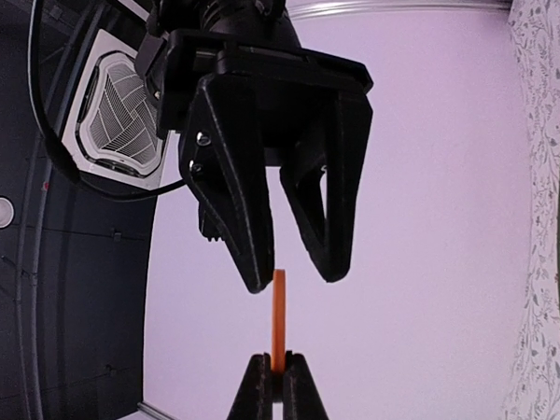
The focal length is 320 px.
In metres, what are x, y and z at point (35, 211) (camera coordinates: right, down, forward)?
(-1.432, 0.014, 1.489)

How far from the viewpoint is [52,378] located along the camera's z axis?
5.009 ft

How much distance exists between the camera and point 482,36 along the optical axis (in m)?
0.58

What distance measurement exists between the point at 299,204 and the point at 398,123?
586 millimetres

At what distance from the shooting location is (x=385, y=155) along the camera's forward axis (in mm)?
652

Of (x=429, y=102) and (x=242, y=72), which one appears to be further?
(x=429, y=102)

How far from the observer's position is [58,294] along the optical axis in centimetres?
161.7

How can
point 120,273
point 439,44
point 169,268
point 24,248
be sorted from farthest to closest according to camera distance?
1. point 120,273
2. point 24,248
3. point 169,268
4. point 439,44

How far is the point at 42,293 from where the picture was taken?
1.52 meters

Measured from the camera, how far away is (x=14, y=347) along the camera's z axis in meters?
1.33

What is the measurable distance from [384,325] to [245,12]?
61.4 centimetres

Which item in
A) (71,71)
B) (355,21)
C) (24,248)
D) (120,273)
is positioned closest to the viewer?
(355,21)

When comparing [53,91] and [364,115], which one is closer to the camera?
[364,115]

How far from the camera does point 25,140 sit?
1378 mm

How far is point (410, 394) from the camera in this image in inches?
21.64

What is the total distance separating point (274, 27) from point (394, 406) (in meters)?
0.70

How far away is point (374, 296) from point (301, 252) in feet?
0.62

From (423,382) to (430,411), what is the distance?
0.07 m

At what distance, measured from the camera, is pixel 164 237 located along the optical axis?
0.85m

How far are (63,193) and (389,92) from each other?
6.077 feet

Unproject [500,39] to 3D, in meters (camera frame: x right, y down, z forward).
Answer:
(0.535, -0.408, 0.563)

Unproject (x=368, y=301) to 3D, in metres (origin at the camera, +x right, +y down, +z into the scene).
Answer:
(0.182, 0.188, 0.622)
